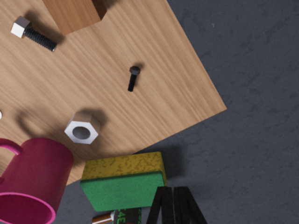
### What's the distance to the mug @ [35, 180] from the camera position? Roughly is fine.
Somewhere near 23 cm.

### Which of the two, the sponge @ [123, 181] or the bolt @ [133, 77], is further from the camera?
The sponge is farther.

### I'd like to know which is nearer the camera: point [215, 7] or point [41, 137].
That would be point [215, 7].

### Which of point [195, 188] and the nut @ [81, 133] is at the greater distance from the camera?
My answer is point [195, 188].

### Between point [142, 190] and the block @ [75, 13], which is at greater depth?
Point [142, 190].

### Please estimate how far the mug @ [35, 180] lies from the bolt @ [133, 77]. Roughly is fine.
15 cm

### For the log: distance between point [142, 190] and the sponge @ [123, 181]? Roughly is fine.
I get 3 cm.

